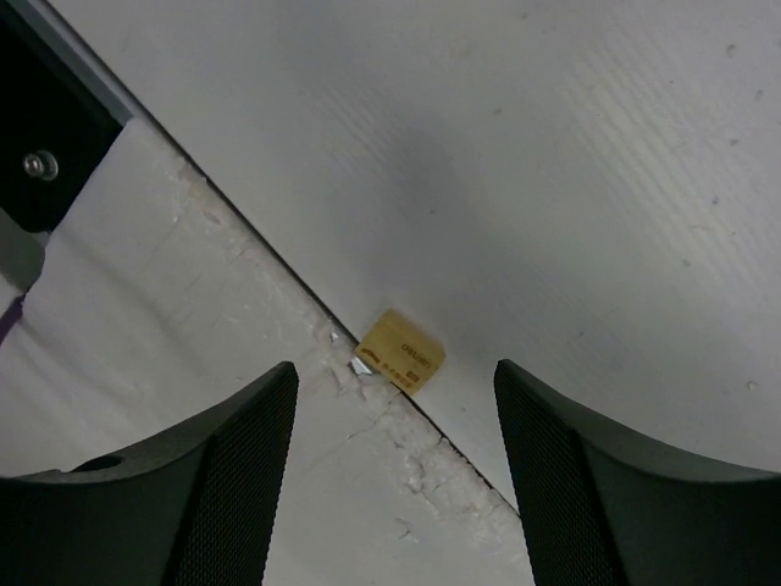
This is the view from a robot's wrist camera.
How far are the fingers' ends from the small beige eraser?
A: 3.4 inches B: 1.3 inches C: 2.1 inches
C
